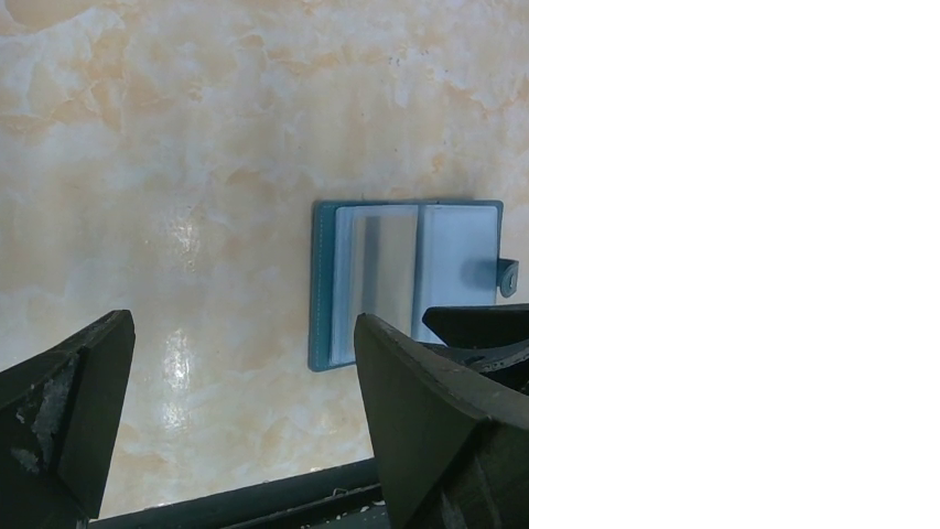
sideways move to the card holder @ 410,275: Right by 11 centimetres.
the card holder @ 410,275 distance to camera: 32 centimetres.
